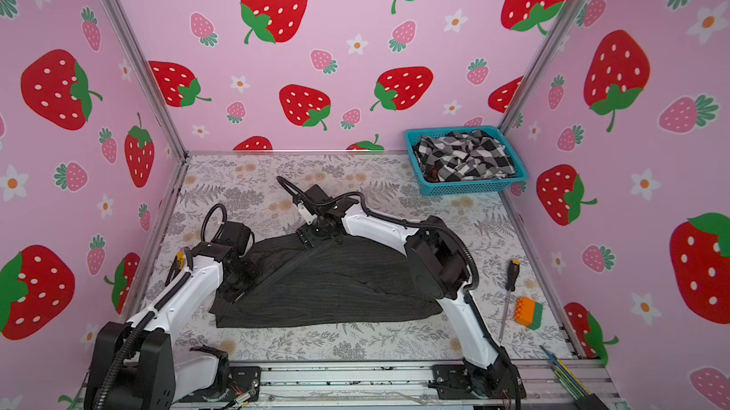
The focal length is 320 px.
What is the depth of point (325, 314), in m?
0.84
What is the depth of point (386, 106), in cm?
111.5
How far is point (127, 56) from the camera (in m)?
0.93
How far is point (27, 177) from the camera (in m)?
0.61
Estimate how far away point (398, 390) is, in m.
0.75
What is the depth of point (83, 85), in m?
0.77
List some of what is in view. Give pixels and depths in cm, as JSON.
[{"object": "teal plastic basket", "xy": [412, 136], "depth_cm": 115.8}, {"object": "black white checkered shirt", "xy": [444, 158], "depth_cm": 107.9}, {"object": "aluminium base rail frame", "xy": [412, 396], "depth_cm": 74.5}]
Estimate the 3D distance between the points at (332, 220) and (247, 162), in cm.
58.8
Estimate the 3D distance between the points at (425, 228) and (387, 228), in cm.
7.2
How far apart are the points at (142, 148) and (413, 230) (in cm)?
86.2
